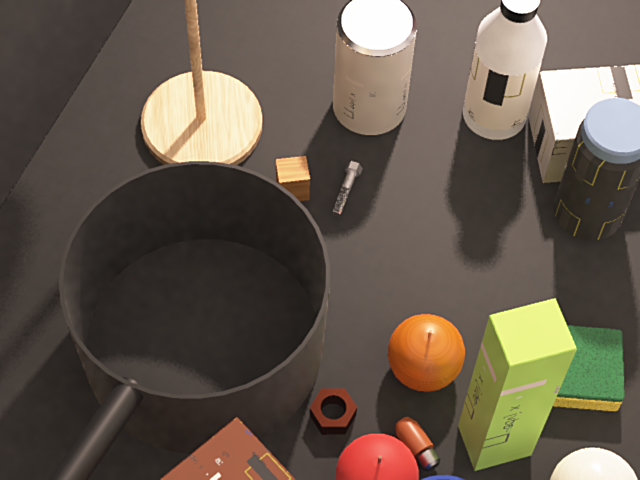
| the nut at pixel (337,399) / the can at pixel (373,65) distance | 275 mm |
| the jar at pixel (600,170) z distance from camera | 1056 mm |
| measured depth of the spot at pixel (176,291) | 1114 mm |
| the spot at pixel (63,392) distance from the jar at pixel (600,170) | 459 mm |
